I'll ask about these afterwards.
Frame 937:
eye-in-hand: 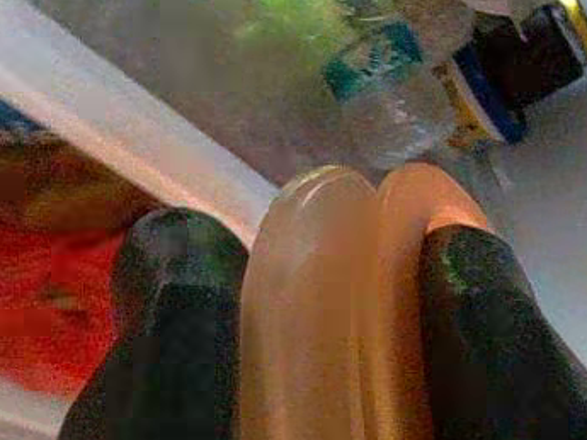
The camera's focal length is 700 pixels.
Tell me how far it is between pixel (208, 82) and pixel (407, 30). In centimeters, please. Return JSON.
{"result_cm": 14.1}
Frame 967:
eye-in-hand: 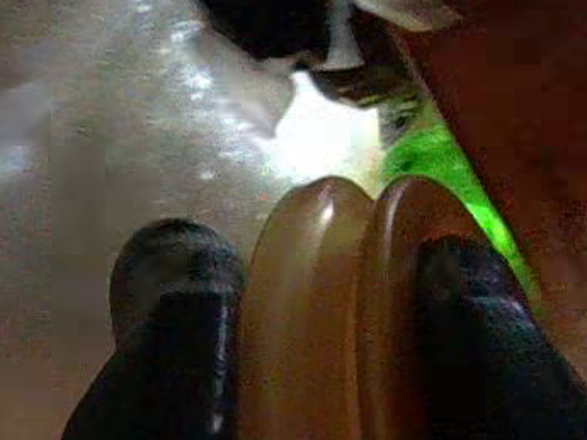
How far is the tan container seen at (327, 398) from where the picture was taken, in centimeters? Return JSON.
{"result_cm": 7.3}
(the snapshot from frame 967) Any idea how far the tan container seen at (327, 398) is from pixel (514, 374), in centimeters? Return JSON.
{"result_cm": 1.9}
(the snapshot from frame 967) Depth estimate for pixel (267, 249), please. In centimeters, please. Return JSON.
{"result_cm": 9.4}
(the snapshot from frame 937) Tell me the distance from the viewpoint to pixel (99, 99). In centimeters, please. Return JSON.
{"result_cm": 23.3}
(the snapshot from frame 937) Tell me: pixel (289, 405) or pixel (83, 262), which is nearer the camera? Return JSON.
{"result": "pixel (289, 405)"}
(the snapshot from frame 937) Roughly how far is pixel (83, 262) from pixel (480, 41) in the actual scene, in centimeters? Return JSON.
{"result_cm": 37.1}
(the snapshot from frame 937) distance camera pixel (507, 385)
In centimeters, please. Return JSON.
{"result_cm": 6.1}
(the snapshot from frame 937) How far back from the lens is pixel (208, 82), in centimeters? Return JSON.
{"result_cm": 31.9}
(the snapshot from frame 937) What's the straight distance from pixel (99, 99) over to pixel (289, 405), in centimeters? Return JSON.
{"result_cm": 18.7}
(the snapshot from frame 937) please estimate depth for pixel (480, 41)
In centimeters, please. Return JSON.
{"result_cm": 57.4}
